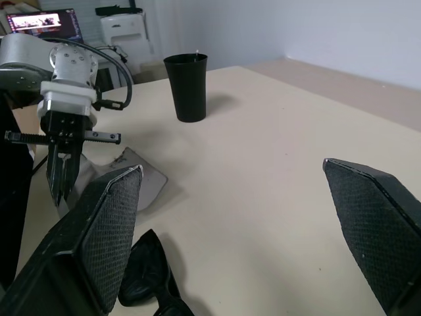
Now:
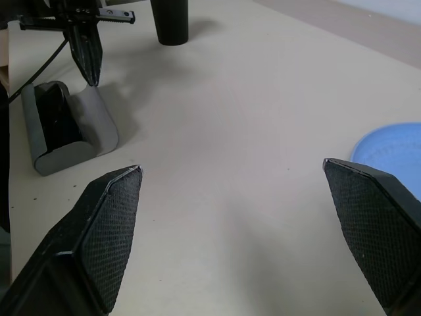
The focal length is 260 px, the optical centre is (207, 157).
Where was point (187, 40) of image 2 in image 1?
[205, 116]
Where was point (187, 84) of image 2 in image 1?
[206, 163]
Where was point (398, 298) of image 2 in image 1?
on the gripper
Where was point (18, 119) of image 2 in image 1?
[37, 203]
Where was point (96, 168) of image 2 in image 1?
hidden
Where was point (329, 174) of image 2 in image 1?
on the gripper
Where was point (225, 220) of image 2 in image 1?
out of view
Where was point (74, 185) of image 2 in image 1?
hidden
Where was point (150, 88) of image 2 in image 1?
[169, 168]
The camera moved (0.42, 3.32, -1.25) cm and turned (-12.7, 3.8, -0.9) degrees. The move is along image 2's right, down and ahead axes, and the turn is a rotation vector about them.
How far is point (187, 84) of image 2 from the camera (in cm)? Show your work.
Same point in image 1: (206, 163)
Lens distortion: small
With the camera's turn undone = (206, 163) rotated by (12.7, -3.8, 0.9) degrees = (189, 104)
Disparity in y = 104 − 84 = 20 px
Pixels from centre = 104 − 157 = -53 px
Depth = (focal length × move down − pixels from centre × move ahead) / disparity = (260 × 3.32 − (-53) × (-1.25)) / 20 = (863.2 − 66.25) / 20 = 796.95 / 20 = 39.8 cm
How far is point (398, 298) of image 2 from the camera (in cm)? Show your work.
Same point in image 1: it moves with the camera, so can't triangulate
Depth by eye ≈ 6.2 cm
